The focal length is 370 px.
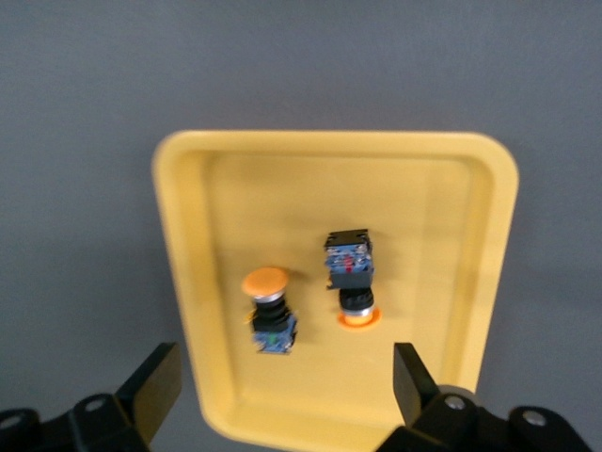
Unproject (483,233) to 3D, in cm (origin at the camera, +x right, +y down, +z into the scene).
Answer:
(12.8, 0.4, 25.8)

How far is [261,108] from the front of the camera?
0.283 m

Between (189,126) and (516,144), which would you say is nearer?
(516,144)

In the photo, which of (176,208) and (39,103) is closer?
(176,208)

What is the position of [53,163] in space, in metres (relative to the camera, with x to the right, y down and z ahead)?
(-0.241, -0.061, 0.346)

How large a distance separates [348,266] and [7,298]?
0.425 m

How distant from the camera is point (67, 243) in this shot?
38.1 cm

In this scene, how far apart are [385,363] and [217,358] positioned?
0.170m

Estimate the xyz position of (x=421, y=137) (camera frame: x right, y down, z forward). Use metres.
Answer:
(0.078, -0.060, 0.240)

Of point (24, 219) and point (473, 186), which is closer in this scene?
point (473, 186)

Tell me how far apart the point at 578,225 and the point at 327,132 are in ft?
0.644

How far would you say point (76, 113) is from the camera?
1.051 ft

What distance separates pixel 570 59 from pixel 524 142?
55mm

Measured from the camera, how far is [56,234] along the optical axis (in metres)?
0.380

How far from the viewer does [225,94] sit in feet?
0.935

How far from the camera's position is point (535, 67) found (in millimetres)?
234

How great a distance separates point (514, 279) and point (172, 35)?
330 millimetres

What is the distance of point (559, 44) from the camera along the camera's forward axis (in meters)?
0.227

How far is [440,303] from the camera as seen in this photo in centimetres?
31.2

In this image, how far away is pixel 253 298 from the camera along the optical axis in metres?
0.309

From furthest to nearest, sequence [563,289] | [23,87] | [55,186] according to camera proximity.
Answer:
[55,186], [23,87], [563,289]

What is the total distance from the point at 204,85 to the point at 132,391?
0.238 m

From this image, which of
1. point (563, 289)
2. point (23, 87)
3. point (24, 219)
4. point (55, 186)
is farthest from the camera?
point (24, 219)
